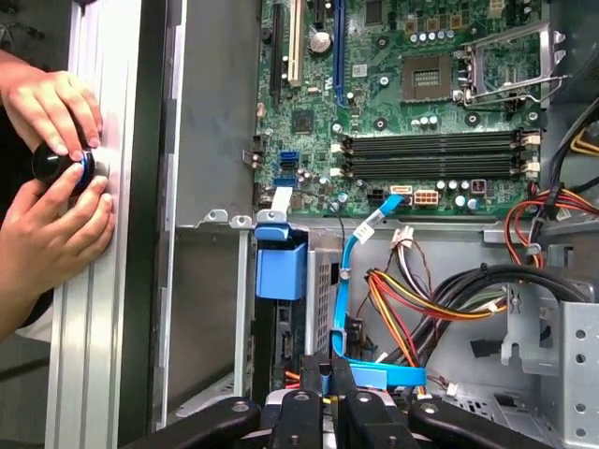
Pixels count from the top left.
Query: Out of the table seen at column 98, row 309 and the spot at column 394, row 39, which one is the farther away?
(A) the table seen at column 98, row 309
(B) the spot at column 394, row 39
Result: (A) the table seen at column 98, row 309
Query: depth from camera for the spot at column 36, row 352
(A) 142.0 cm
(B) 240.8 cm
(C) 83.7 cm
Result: (A) 142.0 cm
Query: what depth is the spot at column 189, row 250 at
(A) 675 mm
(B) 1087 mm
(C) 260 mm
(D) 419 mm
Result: (C) 260 mm
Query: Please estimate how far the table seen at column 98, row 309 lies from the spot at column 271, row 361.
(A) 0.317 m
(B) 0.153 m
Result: (A) 0.317 m
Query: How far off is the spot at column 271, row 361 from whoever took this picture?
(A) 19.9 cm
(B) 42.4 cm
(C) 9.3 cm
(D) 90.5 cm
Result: (A) 19.9 cm
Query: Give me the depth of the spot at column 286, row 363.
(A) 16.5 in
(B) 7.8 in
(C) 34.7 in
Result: (B) 7.8 in
